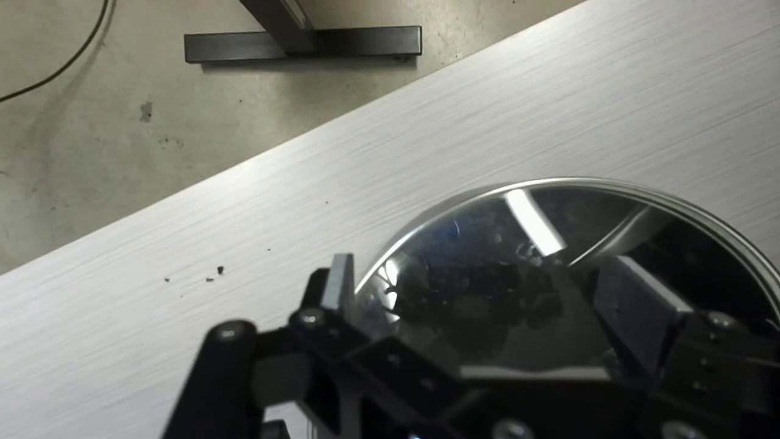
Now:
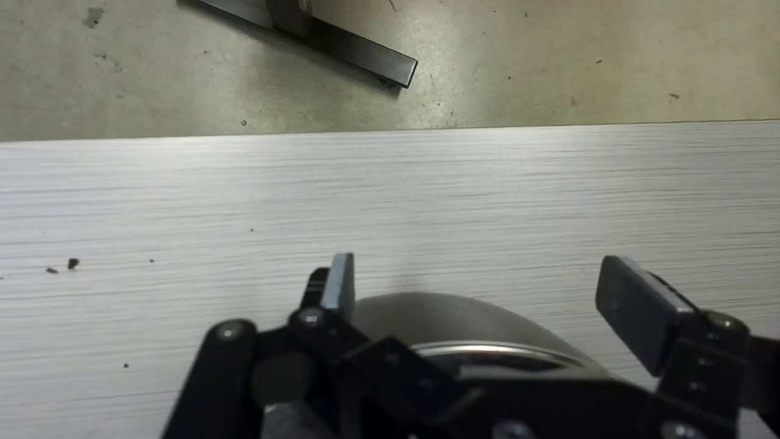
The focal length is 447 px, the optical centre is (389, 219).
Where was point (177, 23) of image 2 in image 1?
[210, 87]
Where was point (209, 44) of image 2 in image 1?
[241, 93]
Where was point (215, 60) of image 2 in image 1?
[251, 104]
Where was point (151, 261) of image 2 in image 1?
[268, 250]
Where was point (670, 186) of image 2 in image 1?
[647, 34]
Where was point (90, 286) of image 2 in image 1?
[237, 281]
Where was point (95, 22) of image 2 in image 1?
[149, 115]
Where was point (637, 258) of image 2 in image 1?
[641, 106]
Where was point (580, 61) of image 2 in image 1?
out of view
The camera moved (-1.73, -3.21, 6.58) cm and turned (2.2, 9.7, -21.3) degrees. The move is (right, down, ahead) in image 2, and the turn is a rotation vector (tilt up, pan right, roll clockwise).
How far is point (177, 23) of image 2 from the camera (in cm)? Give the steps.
Match in image 1: (210, 87)
Lens distortion: small
Without the rotation = (210, 87) rotated by (-2.2, -9.7, 21.3) degrees = (183, 22)
Shift in x = 183 − 177 = 6 px, too small to triangulate
Depth ≈ 110.9 cm
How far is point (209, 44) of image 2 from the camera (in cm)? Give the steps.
Match in image 1: (241, 93)
Lens distortion: small
Without the rotation = (241, 93) rotated by (-2.2, -9.7, 21.3) degrees = (213, 42)
Shift in x = 213 − 209 = 4 px, too small to triangulate
Depth ≈ 112.0 cm
